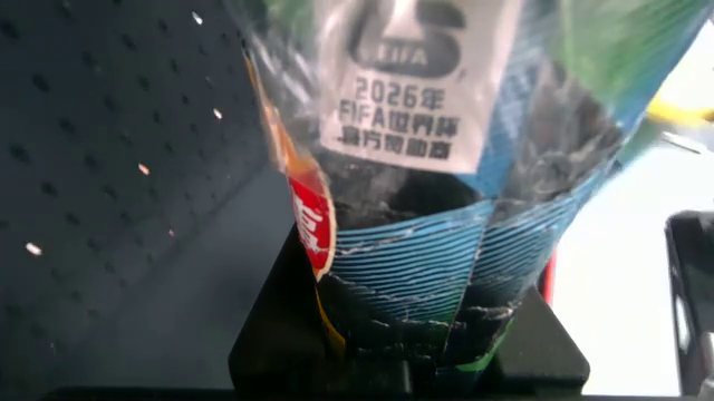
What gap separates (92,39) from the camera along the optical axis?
0.16 m

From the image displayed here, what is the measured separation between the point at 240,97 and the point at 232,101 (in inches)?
0.42

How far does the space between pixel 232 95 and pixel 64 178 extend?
0.13 meters

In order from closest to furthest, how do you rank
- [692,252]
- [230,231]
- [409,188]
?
[409,188], [230,231], [692,252]

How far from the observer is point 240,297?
0.900ft

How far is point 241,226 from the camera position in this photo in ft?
1.05

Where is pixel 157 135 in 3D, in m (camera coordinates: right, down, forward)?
(-0.119, -0.043, 0.220)

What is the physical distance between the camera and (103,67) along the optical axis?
17.2 centimetres

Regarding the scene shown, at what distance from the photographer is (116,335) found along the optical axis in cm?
23.9

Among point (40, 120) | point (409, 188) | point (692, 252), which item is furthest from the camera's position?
point (692, 252)

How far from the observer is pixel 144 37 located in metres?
0.19

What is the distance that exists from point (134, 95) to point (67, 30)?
4.5 cm

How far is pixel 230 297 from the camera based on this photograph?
273 millimetres

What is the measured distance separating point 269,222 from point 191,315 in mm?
102

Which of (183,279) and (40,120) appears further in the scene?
(183,279)

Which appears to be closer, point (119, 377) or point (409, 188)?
point (409, 188)

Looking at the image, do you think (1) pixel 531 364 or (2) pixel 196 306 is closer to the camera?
(1) pixel 531 364

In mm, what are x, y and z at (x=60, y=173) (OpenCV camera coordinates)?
(-138, -16, 172)

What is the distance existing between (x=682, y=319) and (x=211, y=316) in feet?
1.79

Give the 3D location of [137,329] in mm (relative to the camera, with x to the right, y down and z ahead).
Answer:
(-147, 83, 247)

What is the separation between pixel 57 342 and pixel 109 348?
36mm

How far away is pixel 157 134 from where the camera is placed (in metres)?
0.22

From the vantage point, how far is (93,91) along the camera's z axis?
0.17 metres
